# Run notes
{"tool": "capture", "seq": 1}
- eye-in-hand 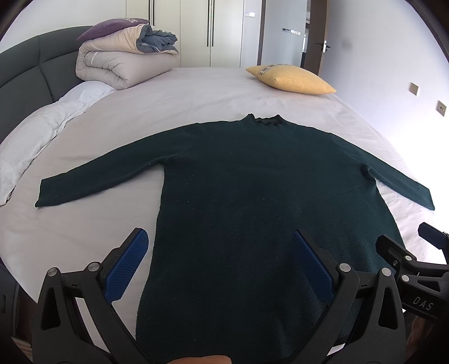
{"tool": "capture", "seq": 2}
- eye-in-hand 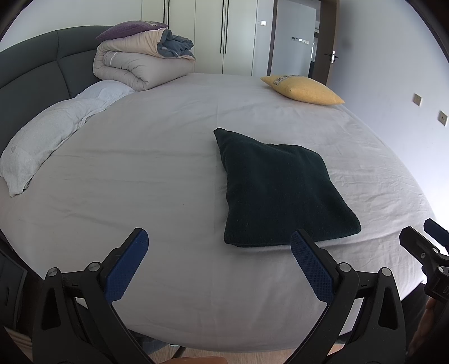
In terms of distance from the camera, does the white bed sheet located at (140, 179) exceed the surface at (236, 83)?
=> no
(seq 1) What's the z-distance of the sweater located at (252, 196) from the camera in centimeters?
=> 37.7
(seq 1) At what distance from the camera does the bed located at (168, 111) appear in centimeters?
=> 70.5
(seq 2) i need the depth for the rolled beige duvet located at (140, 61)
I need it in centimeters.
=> 92.7
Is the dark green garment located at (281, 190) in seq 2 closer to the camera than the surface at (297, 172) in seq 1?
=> yes
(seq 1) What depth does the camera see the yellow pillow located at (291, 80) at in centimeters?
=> 88.2
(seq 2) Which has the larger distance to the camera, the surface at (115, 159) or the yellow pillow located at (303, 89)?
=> yellow pillow located at (303, 89)
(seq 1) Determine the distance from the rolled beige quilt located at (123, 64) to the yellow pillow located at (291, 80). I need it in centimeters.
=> 116.1
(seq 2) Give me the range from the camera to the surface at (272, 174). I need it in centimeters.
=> 31.8
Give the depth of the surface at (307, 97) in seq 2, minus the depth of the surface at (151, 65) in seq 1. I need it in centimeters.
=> -23.2
